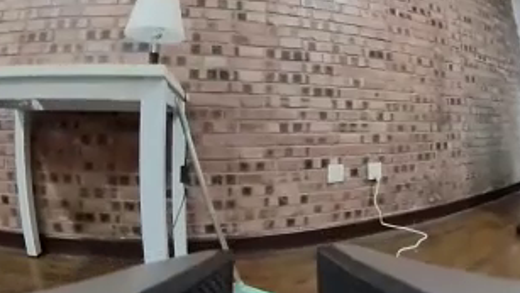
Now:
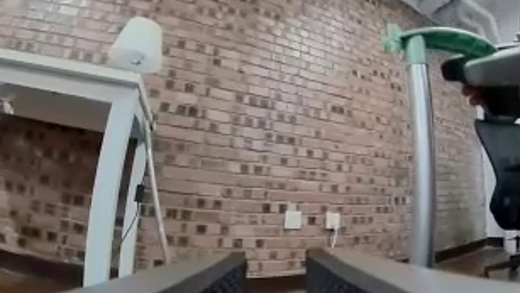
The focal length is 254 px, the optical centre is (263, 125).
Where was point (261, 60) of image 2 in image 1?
[290, 7]
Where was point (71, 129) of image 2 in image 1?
[104, 113]
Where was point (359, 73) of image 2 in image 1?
[398, 11]
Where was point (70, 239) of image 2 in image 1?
[123, 217]
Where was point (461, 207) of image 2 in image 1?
[502, 149]
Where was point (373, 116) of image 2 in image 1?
[414, 57]
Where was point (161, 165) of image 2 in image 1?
[200, 134]
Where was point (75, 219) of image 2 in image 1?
[124, 198]
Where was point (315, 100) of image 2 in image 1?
[352, 46]
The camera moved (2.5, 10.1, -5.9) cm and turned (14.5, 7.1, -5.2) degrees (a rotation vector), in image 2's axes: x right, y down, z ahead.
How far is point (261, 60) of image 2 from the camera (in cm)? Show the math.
In image 1: (290, 7)
Lens distortion: too large to triangulate
Depth by eye ≈ 140.5 cm
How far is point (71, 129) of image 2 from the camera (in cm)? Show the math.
In image 1: (104, 113)
Lens distortion: too large to triangulate
Depth by eye ≈ 97.4 cm
